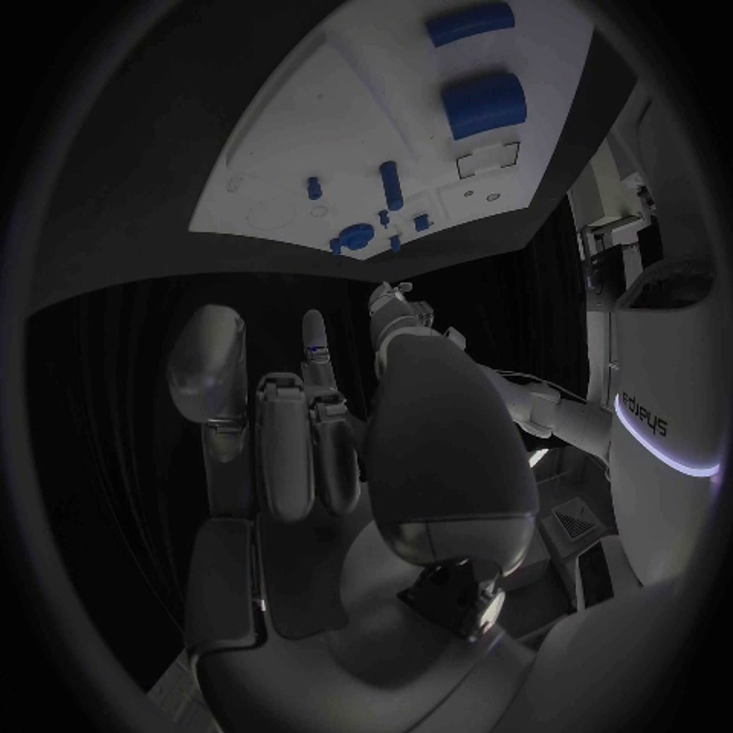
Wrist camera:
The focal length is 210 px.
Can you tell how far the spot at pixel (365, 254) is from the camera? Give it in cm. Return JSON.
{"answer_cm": 46.5}
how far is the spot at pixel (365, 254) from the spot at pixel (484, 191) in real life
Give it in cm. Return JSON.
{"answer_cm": 29.4}
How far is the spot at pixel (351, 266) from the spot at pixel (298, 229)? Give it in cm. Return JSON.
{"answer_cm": 29.1}
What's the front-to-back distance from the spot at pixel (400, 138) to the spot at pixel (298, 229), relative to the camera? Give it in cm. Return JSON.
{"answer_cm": 14.2}
